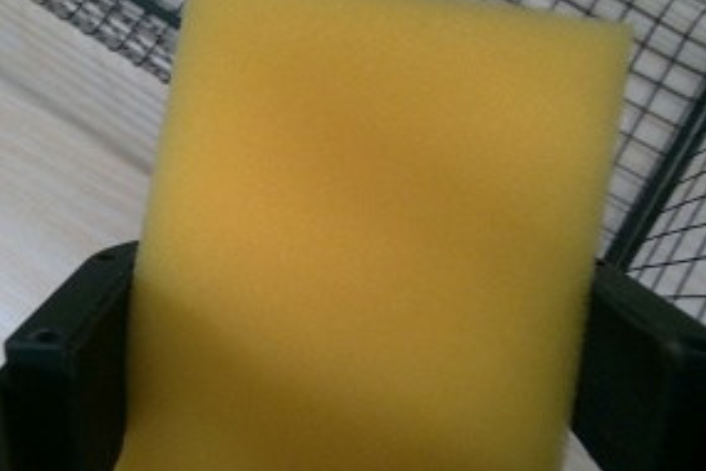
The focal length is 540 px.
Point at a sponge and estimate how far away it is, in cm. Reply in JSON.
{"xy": [382, 271], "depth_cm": 7.6}
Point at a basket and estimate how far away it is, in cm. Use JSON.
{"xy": [702, 97], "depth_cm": 21.6}
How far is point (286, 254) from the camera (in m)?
0.08
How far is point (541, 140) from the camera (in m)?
0.07
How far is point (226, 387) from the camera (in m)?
0.08
